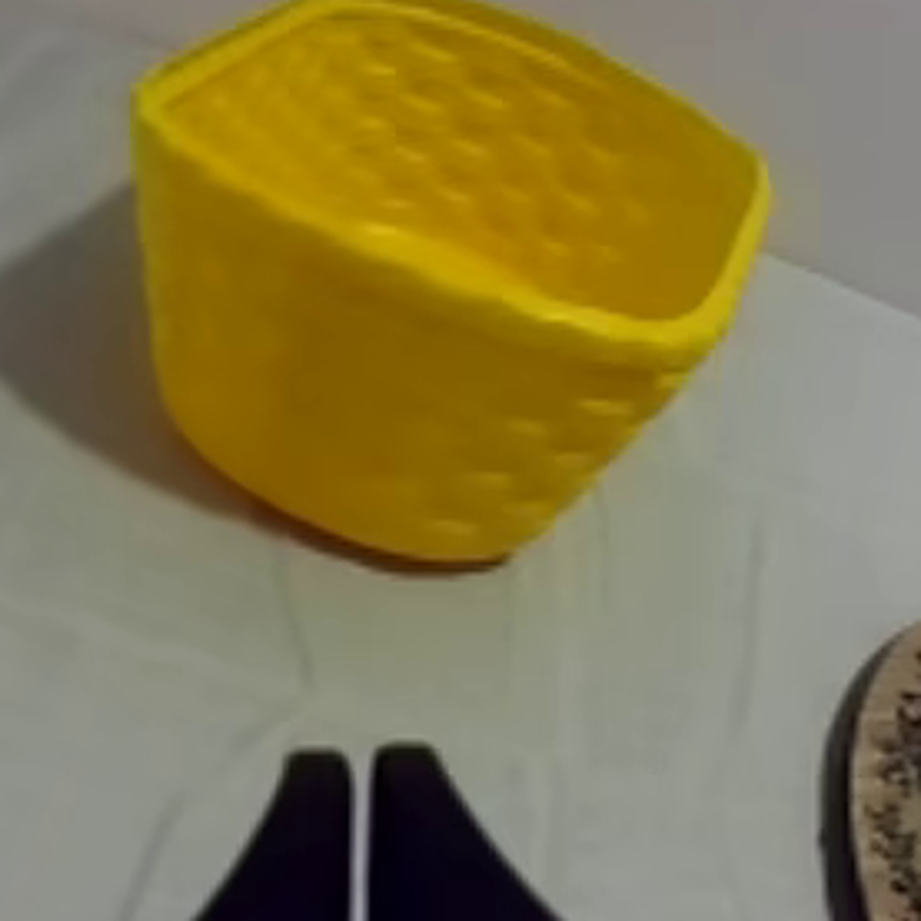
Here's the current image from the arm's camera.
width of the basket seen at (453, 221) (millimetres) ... 174
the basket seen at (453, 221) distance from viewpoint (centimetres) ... 55.7
